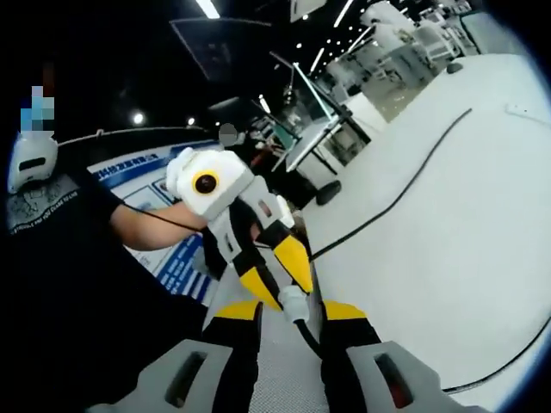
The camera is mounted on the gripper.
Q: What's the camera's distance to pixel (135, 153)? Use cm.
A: 153.1 cm
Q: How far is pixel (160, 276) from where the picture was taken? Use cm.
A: 108.8 cm
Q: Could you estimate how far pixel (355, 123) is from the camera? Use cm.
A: 66.0 cm
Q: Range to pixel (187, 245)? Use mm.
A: 1492 mm
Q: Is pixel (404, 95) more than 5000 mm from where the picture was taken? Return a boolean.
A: false
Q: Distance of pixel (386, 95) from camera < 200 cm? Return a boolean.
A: false
